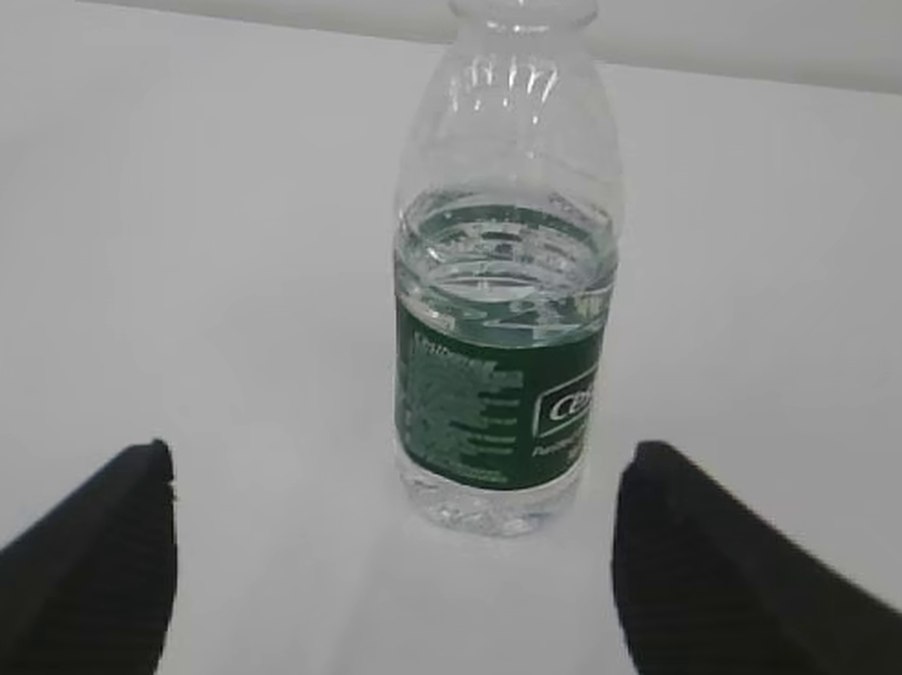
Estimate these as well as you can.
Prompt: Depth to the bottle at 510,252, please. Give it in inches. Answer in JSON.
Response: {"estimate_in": 9}

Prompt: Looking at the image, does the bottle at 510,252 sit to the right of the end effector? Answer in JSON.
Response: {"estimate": true}

